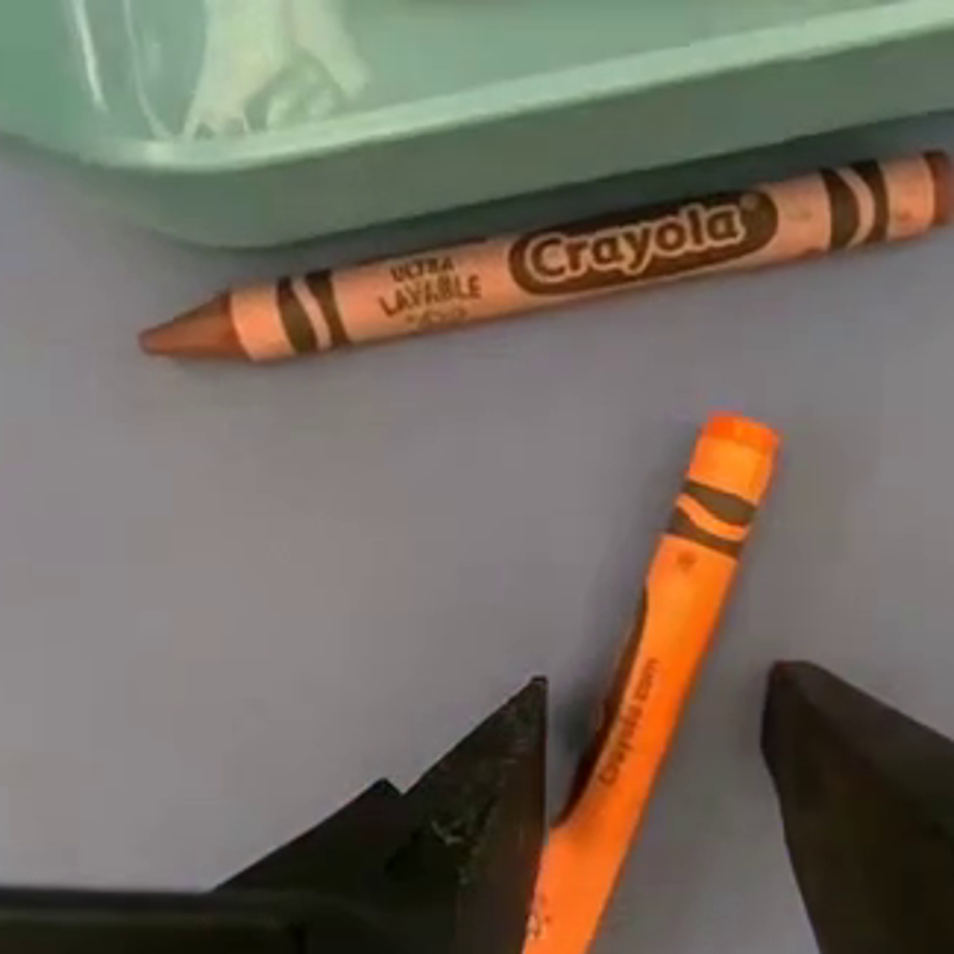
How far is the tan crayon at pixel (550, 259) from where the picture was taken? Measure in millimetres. Approximately 100 millimetres.
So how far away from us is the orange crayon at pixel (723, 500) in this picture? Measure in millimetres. Around 97 millimetres.
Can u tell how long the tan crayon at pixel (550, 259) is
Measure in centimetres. Probably 8.7 centimetres.
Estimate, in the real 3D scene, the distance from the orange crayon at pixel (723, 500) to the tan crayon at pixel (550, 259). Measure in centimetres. Best guess: 3.1 centimetres.
